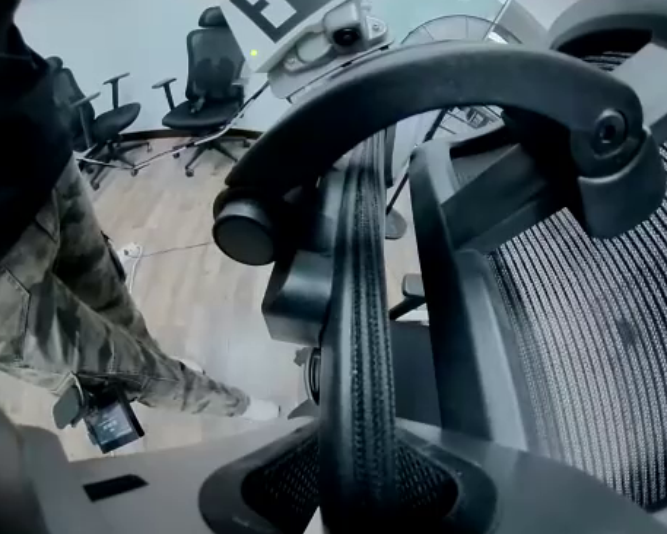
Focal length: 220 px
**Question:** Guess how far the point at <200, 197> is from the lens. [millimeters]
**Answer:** The depth is 1448 mm.

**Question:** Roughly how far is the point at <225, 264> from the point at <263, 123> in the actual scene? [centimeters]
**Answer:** Estimated: 143.5 cm.

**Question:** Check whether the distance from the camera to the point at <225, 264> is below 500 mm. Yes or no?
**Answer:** No

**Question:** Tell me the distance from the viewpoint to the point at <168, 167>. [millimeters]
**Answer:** The point at <168, 167> sits about 1584 mm away.

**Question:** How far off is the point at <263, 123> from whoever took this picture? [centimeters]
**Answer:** 184.3 cm from the camera.

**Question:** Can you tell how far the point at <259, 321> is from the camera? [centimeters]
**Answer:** It's roughly 104.8 cm from the lens.

